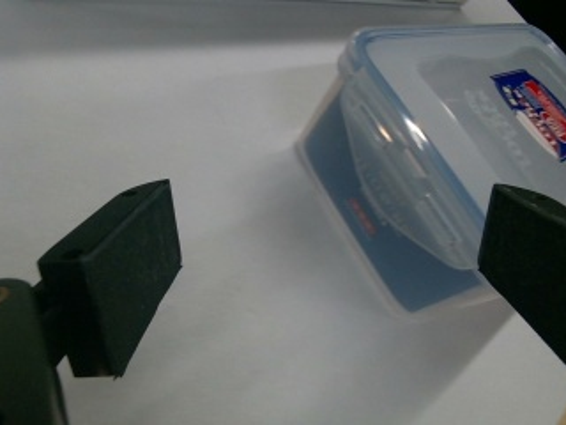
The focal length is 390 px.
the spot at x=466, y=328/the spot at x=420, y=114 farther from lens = spot at x=466, y=328
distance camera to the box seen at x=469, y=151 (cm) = 14.7
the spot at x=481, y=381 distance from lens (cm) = 18.1
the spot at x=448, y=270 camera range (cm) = 15.0
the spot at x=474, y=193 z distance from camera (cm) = 13.7
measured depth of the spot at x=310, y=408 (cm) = 14.5
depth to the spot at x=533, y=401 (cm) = 18.8
